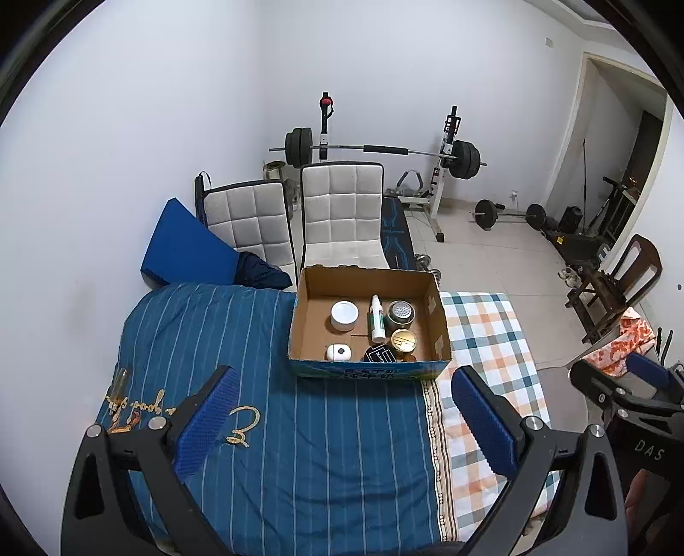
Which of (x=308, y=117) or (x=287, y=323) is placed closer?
(x=287, y=323)

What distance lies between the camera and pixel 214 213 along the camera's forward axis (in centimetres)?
100.0

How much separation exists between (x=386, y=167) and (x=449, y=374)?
6.382 ft

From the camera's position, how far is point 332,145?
1.734 m

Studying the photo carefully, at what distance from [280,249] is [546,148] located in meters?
2.709

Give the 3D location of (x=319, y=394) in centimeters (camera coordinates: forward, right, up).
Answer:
(53.3, -4.9, -22.5)

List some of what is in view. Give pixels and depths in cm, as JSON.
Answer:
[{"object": "silver tin", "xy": [401, 312], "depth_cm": 61.1}, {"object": "small white case", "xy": [339, 352], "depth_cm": 58.1}, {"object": "white spray bottle", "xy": [376, 319], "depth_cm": 62.9}, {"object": "open cardboard box", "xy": [435, 302], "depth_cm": 60.2}, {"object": "black round tin", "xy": [379, 354], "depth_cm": 57.0}, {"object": "barbell", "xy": [385, 150], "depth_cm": 169.2}]

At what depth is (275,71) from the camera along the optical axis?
1.403 metres

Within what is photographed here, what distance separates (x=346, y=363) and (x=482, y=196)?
254.5 centimetres

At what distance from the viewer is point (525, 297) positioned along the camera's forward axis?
65.89 inches

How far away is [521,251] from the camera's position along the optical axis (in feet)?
6.652

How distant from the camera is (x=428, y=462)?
0.433 meters

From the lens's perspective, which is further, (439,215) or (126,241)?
(439,215)

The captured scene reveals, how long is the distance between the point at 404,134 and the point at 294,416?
7.019ft

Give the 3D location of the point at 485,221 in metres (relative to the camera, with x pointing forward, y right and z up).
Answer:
(2.142, 1.341, 0.645)

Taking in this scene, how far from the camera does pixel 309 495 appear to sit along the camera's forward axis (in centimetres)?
38.8

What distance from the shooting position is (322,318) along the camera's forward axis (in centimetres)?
66.0

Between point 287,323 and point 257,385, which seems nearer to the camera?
point 257,385
